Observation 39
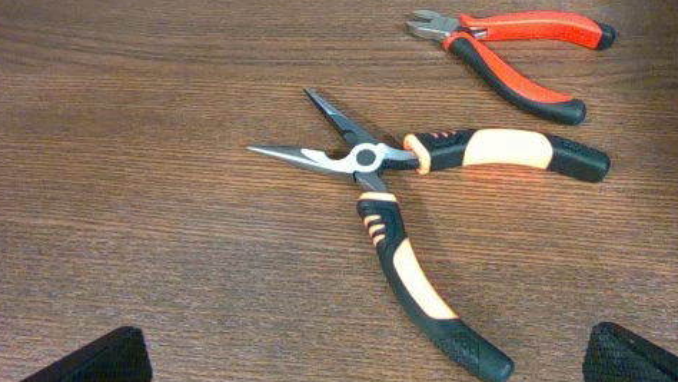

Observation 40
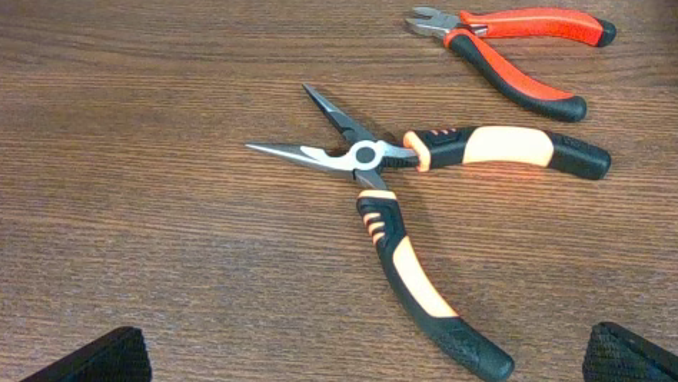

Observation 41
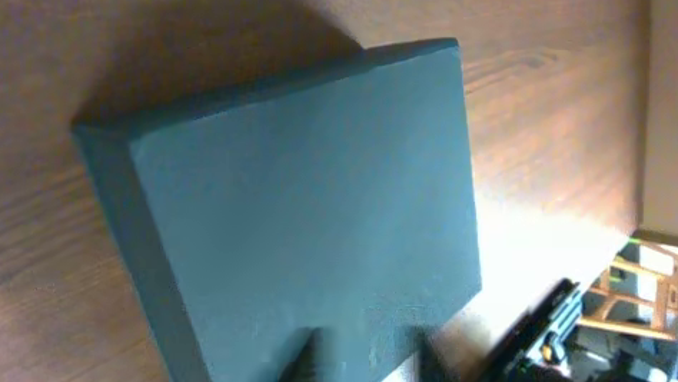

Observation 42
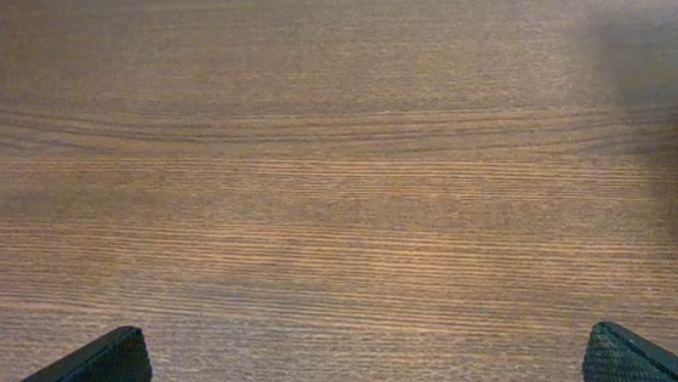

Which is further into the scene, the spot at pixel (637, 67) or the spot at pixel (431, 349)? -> the spot at pixel (637, 67)
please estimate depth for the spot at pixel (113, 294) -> approx. 24.0 cm
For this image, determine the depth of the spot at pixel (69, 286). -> approx. 24.6 cm
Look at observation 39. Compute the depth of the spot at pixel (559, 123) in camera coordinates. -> approx. 22.5 cm
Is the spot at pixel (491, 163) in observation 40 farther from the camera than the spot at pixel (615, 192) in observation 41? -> no
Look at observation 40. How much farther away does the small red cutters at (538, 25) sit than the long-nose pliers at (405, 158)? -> approx. 3.4 cm
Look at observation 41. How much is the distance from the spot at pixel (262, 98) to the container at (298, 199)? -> approx. 4.9 cm
